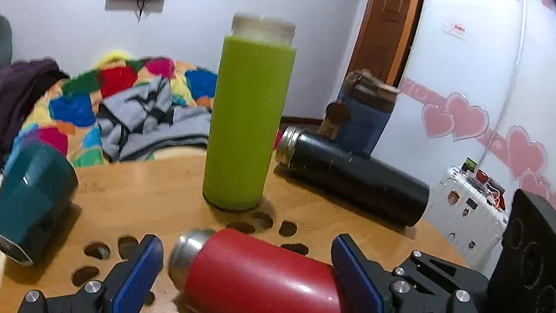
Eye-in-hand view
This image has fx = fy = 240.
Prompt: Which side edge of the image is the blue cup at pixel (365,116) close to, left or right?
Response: Right

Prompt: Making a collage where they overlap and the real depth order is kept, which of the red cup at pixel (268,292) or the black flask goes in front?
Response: The red cup

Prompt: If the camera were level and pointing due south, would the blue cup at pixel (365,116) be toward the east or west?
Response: West

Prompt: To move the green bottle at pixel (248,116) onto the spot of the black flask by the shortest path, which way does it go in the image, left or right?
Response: Right

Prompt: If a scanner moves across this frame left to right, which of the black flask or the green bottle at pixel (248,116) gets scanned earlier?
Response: The green bottle

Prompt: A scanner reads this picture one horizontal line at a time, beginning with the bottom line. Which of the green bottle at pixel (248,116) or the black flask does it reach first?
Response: The black flask

